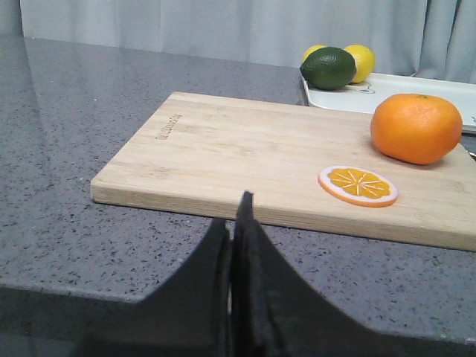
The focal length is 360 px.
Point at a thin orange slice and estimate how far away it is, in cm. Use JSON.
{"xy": [358, 185], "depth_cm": 27.8}
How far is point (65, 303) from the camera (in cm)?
19.1
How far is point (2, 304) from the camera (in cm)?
19.4
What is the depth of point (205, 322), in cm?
6.3
